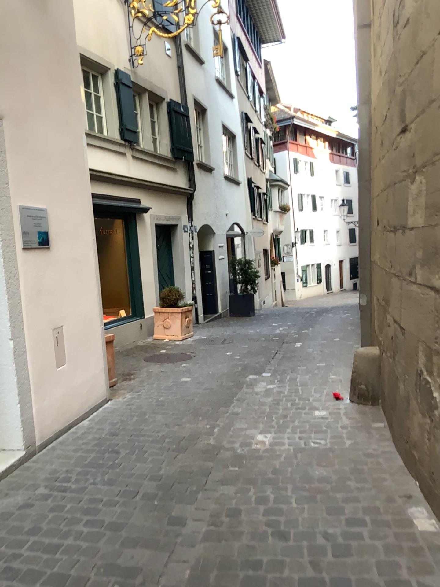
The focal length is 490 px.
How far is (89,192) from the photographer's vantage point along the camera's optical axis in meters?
4.32

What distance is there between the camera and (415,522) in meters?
2.26

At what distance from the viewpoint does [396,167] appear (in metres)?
2.99

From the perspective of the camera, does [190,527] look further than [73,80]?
No

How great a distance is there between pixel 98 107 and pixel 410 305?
355 cm

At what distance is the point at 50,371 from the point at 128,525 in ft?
5.02

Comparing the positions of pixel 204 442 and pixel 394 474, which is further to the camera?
pixel 204 442

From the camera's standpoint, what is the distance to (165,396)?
463 centimetres

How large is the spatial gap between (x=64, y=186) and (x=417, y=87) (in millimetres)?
2669

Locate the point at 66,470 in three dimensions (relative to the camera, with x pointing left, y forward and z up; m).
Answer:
(0.96, 3.06, -1.15)

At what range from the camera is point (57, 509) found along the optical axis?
2600 mm

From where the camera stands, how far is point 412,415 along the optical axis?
8.90ft

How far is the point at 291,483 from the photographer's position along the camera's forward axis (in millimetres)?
2781

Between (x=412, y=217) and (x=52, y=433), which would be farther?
(x=52, y=433)

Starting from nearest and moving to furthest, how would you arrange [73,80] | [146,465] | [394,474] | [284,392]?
[394,474] < [146,465] < [73,80] < [284,392]

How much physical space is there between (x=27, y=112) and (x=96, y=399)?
246 centimetres

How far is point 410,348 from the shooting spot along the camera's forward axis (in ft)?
9.18

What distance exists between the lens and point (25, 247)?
3.35 metres

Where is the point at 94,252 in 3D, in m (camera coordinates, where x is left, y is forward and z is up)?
(1.14, 4.43, 0.32)

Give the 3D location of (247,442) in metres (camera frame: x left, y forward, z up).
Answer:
(-0.20, 3.46, -1.11)

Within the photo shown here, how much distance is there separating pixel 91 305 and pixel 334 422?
2.31m

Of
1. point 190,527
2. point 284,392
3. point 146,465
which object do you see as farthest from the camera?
point 284,392

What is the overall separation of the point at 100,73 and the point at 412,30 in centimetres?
329
